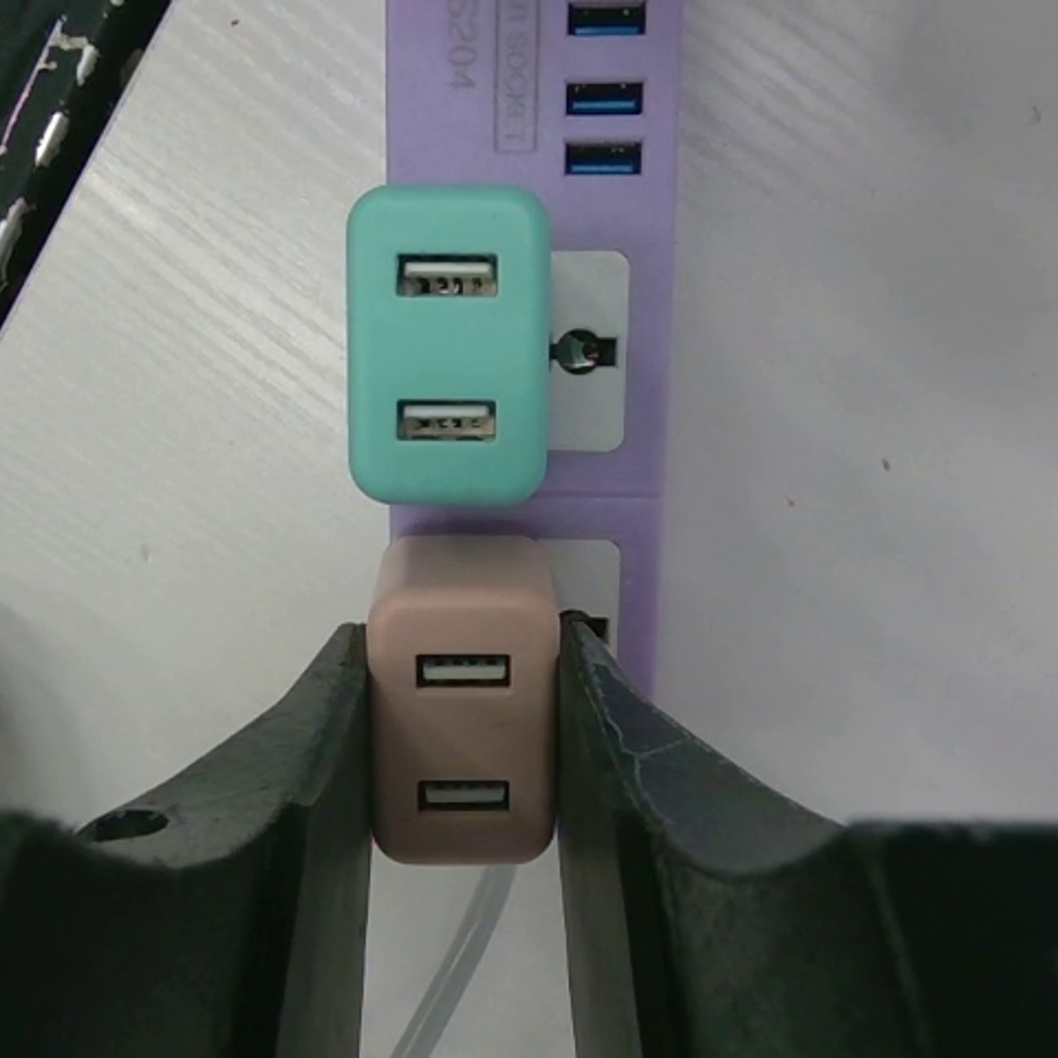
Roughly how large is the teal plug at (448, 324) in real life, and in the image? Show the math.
Real span ≈ 3.9 cm
Endpoints: (448, 186), (448, 503)
Span in the image = 503 − 186 = 317 px
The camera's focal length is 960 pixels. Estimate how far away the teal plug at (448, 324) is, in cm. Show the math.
Depth = focal length × real span / span in the image = 960 × 3.9 / 317 = 11.8 cm
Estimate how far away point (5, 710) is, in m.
0.230
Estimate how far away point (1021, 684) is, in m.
0.205
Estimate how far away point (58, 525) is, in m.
0.217
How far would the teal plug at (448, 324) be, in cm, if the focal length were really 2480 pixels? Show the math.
Depth = focal length × real span / span in the image = 2480 × 3.9 / 317 = 30.5 cm
